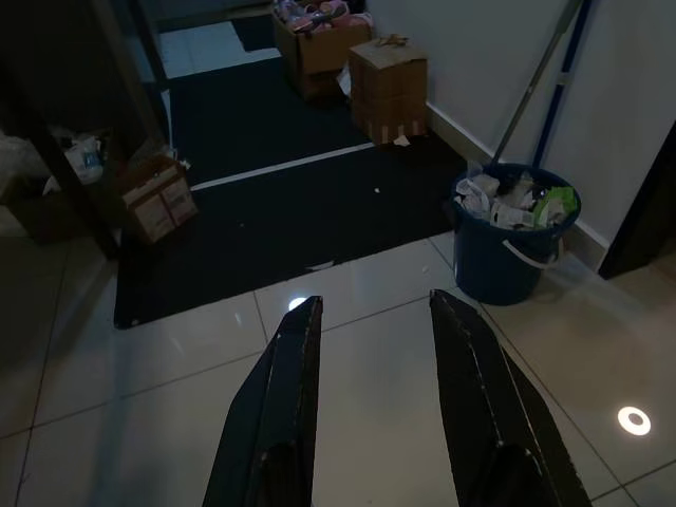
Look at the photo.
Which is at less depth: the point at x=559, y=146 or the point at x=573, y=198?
point at x=573, y=198
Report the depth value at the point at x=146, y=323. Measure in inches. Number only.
45.5
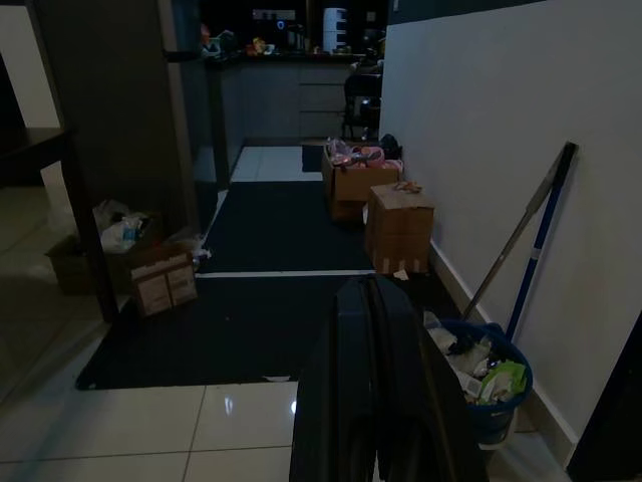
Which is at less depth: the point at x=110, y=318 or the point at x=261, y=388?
point at x=261, y=388
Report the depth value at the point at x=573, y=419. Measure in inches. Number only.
37.5
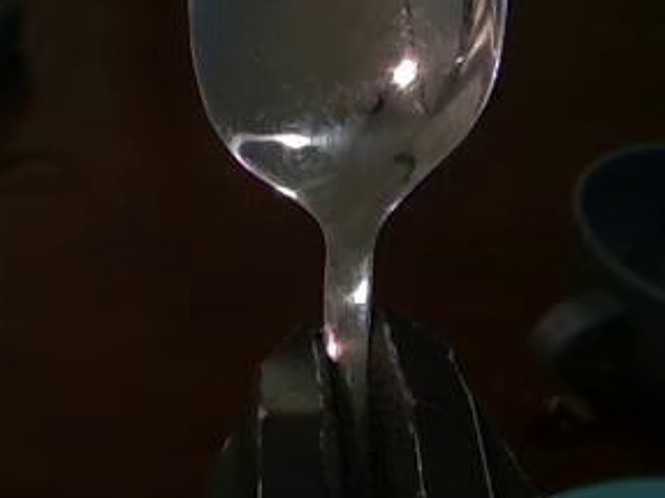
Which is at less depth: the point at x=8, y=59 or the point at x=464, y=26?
point at x=464, y=26
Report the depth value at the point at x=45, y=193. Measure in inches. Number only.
15.6
